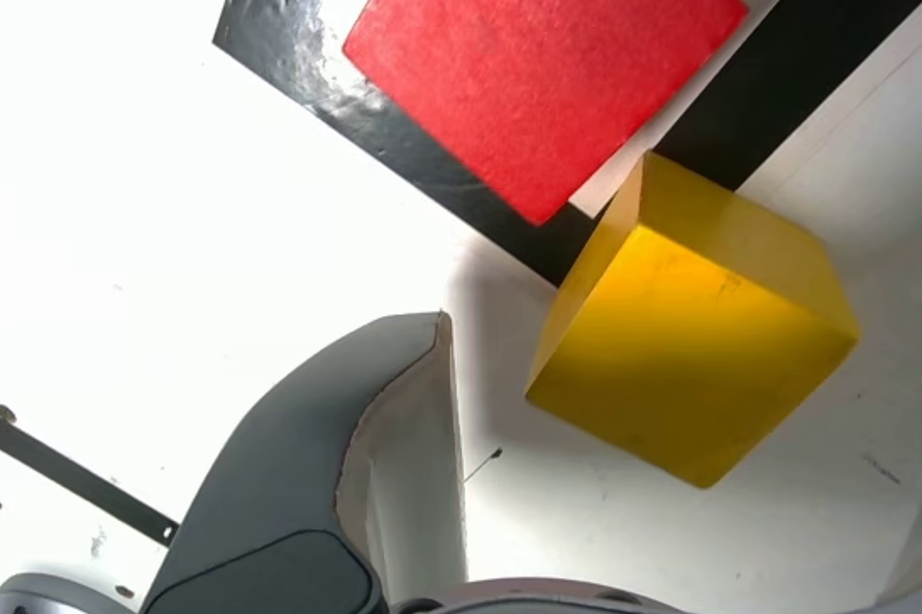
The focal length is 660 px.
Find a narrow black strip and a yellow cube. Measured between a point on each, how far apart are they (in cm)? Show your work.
Narrow black strip: pixel (833, 16), depth ≈ 11.1 cm
Yellow cube: pixel (702, 315), depth ≈ 10.5 cm
Offset in the image plane ≈ 5.7 cm
Depth offset = 11.1 − 10.5 = 0.6 cm
Straight-line distance = √(offset in the image plane² + depth offset²) = √(5.7² + 0.6²) = 5.7 cm
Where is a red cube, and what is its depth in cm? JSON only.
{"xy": [528, 73], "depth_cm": 9.1}
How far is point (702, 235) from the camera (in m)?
0.11
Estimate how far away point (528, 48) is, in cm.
8.9
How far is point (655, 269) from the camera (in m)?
0.10
